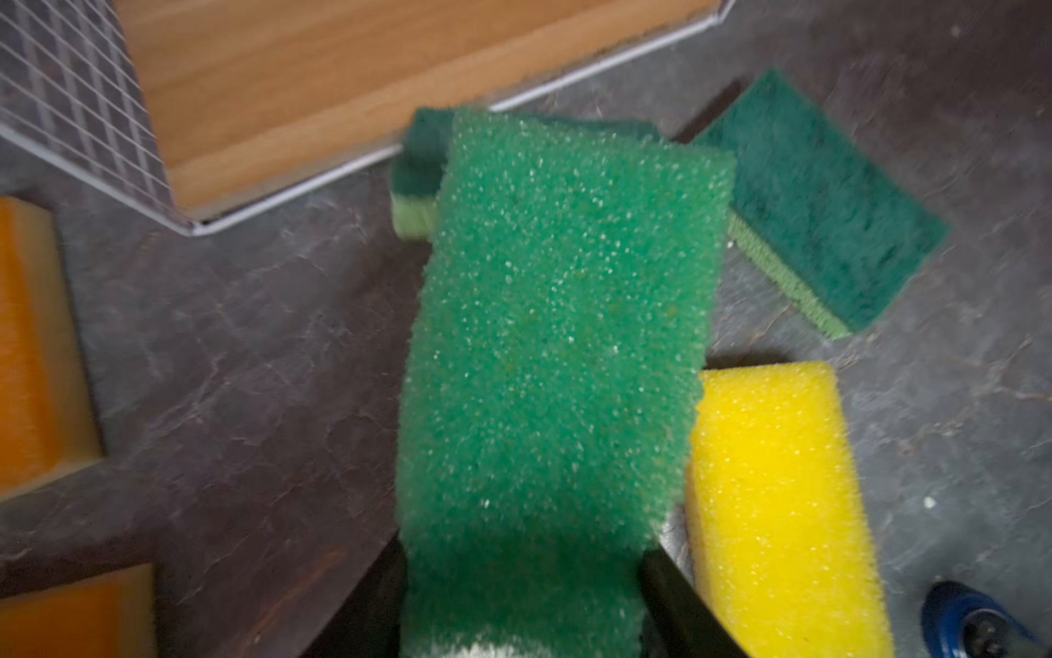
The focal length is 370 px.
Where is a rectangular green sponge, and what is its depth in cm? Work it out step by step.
Position in the image: (553, 387)
Edges: (405, 377), (691, 425)
Apparent size = √((691 − 405)² + (425 − 377)²) = 290 px
Actual size ≈ 6.7 cm
Depth = focal length × actual size ÷ apparent size = 370 × 6.7 ÷ 290 = 8.5 cm
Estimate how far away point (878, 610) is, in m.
0.150
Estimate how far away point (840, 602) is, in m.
0.149
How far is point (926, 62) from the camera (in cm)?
22.2
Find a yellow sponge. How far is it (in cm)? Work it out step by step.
Position in the image: (787, 579)
Edges: (689, 536), (861, 502)
Apparent size = √((861 − 689)² + (536 − 502)²) = 175 px
Actual size ≈ 7.3 cm
Depth = focal length × actual size ÷ apparent size = 370 × 7.3 ÷ 175 = 15.4 cm
